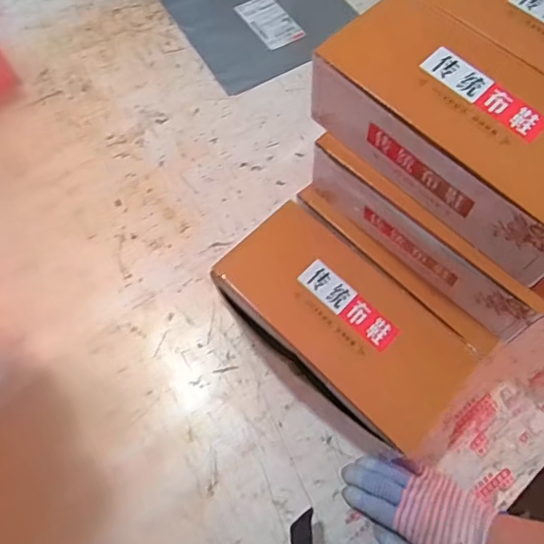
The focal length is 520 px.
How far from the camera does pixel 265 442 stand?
2.166 ft

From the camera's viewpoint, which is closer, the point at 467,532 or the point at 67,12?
the point at 467,532

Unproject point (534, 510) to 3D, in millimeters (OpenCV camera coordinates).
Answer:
(691, 616, 1403)

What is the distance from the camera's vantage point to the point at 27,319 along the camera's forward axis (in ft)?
2.342

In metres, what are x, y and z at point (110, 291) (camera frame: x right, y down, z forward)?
(-0.213, 0.022, 0.732)

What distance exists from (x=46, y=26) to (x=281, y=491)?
873 millimetres

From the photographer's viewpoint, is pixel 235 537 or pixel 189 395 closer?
pixel 235 537

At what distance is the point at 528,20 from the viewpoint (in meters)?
0.498

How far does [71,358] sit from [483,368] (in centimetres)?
52.5

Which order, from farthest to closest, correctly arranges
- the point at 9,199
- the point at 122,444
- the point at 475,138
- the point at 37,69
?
the point at 37,69 > the point at 9,199 > the point at 122,444 > the point at 475,138

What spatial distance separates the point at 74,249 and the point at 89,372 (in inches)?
7.05

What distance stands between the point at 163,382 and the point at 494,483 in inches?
16.32

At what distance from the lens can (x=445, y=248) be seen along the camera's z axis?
528mm

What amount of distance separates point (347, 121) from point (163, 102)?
1.443 ft

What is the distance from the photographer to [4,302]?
0.725m

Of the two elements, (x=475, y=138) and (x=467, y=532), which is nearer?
(x=475, y=138)

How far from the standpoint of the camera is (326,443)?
656 mm

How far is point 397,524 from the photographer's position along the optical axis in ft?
1.923

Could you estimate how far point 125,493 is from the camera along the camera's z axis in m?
0.643

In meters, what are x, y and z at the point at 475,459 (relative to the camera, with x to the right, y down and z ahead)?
(0.246, 0.222, 0.645)

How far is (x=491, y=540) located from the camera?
55.1 centimetres

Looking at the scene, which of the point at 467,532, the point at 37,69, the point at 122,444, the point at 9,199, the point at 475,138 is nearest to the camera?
the point at 475,138

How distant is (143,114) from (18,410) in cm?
46.3
